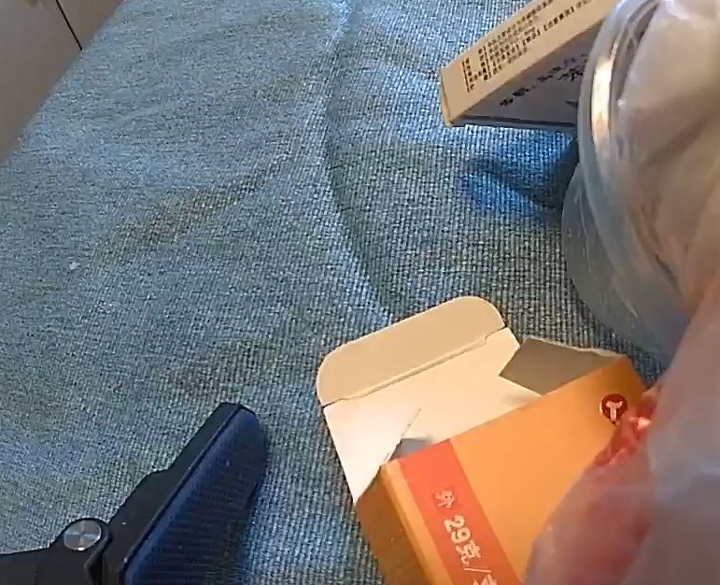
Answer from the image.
Tell me the distance from the viewpoint to the surface at (344, 169). Measure in cm. Number only.
15.6
whats closer to the camera the surface at (218, 305) or the surface at (364, 549)
surface at (364, 549)
Report the point-to-point distance between the surface at (218, 305) and the surface at (67, 358). Measure in cm. Number only.
4.9
depth of the surface at (518, 273)
Measure in cm. Number only.
12.8
How far is it from the surface at (344, 169) over to the surface at (364, 549) (cm)? Number only.
9.8
Estimate depth: the surface at (67, 358). Measure in cm. Number only.
14.4
